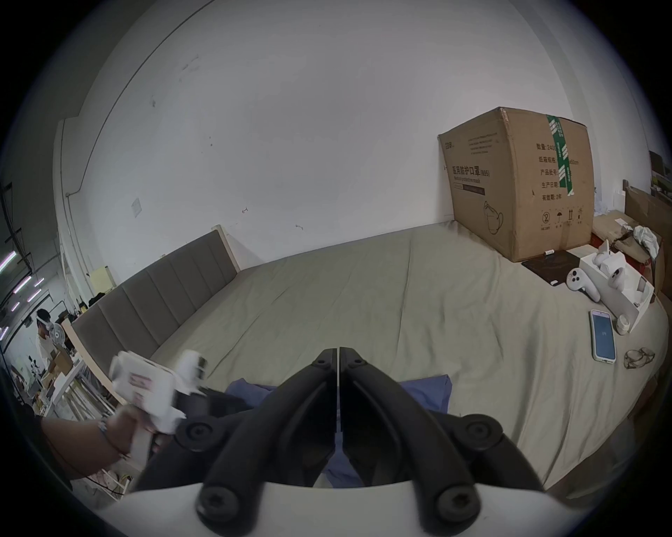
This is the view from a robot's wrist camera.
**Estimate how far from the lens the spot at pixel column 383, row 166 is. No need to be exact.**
Approx. 98cm.

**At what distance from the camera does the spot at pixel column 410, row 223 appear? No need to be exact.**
Approx. 110cm.

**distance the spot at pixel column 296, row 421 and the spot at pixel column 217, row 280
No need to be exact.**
Approx. 134cm.

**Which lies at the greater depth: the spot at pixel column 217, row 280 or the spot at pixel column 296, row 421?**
The spot at pixel column 217, row 280.

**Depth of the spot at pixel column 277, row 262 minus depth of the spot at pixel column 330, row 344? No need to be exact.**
Approx. 81cm.

